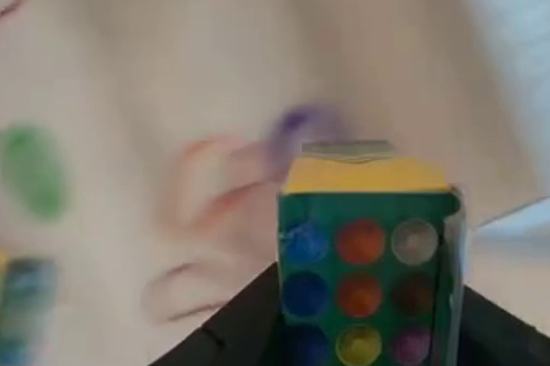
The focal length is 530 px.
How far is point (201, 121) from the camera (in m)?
0.346
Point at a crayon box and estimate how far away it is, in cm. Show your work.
Pixel: (361, 324)
Opposite edges: (283, 312), (459, 312)
Size in pixels = 459 - 283 = 176 px
True size: about 2.6 cm
Distance = focal length * true size / size in pixels = 530 * 2.6 / 176 = 7.8 cm
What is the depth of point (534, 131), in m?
0.369
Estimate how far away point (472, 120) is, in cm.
36.5
